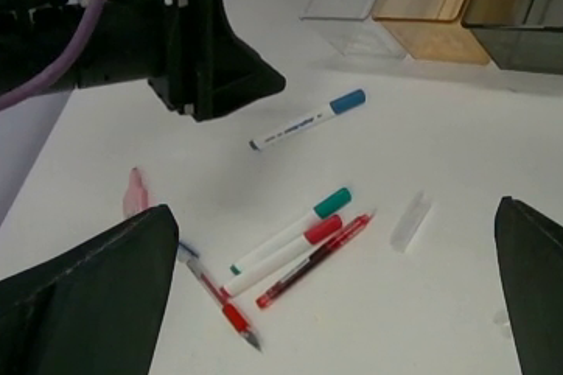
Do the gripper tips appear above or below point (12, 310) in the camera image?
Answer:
Above
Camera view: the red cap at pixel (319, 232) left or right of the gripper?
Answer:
Left
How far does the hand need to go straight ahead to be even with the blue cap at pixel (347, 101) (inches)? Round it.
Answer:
11 inches
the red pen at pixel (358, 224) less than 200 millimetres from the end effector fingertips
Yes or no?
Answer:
No
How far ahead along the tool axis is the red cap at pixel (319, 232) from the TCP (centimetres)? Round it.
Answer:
17 centimetres
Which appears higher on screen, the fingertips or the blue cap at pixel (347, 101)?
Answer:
The blue cap at pixel (347, 101)
